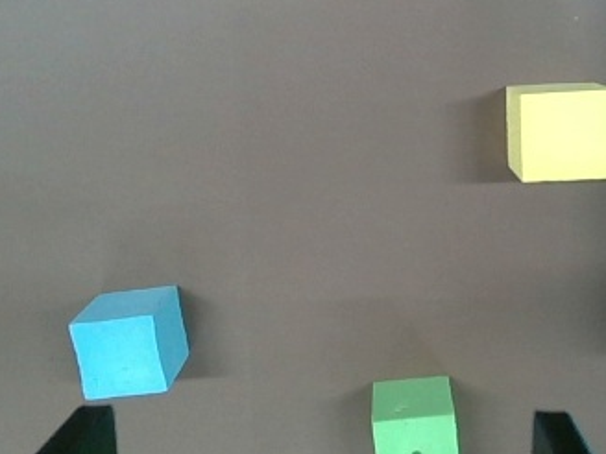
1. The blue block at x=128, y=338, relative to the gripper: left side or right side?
left
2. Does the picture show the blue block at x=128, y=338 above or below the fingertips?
above
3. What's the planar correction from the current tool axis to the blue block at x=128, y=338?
left 16.1 centimetres, down 9.9 centimetres
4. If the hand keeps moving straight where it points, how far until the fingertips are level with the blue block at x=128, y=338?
approx. 32.7 centimetres
